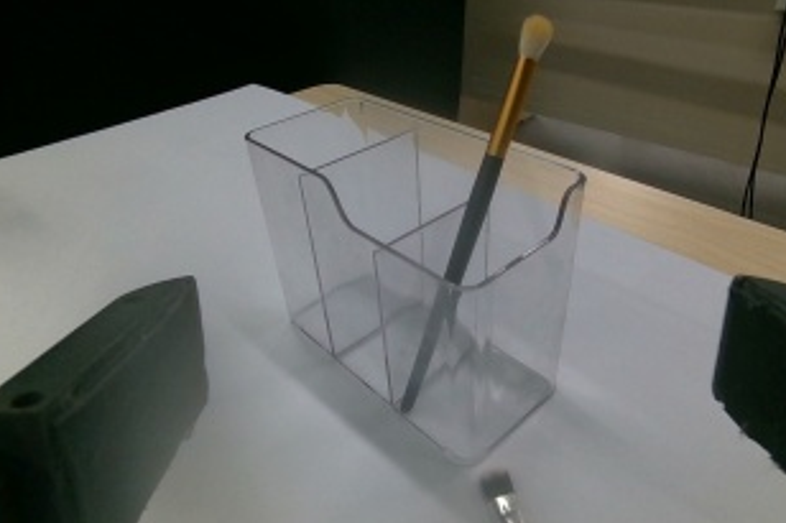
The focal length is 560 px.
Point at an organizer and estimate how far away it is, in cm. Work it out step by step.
Position in the image: (363, 167)
Edges: (380, 396), (422, 116)
Size in the image = sqrt((422 - 380)**2 + (396 - 116)**2) = 283 px
Actual size ~ 11.7 cm
Distance = focal length * actual size / size in the image = 560 * 11.7 / 283 = 23.2 cm
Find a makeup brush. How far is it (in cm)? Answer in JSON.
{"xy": [537, 31], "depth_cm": 18.5}
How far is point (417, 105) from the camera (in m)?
1.285
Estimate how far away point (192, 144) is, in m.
0.487
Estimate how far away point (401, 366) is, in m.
0.206
